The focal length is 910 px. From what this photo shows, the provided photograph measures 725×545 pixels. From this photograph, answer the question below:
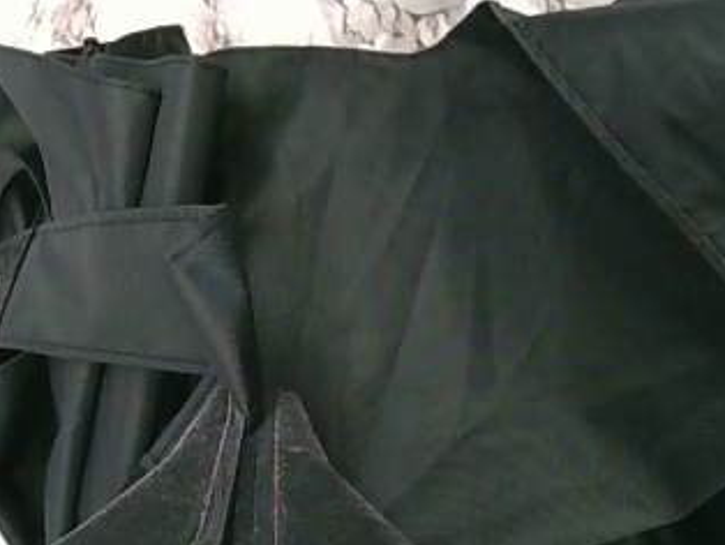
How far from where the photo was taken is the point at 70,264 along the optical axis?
0.183 metres

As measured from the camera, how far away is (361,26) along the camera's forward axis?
33.0 cm

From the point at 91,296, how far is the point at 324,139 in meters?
0.061

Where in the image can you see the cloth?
(592, 248)

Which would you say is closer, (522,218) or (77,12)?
(522,218)

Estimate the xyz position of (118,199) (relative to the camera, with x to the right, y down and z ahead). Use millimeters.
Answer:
(-51, -15, 186)

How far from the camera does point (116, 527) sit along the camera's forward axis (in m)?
0.086

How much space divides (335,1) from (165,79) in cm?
16.2

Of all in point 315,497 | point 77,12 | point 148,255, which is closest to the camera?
point 315,497

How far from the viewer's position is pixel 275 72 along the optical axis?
20.7 cm

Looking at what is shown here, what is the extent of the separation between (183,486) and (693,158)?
0.116 meters

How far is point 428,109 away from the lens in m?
0.196

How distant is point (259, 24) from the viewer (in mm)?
340

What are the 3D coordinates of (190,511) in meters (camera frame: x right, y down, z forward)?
(-0.018, 0.025, 0.091)

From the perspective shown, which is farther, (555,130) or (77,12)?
(77,12)

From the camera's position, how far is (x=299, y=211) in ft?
0.633

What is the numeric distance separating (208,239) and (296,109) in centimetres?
4.6

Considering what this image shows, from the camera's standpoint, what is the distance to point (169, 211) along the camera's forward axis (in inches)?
6.84
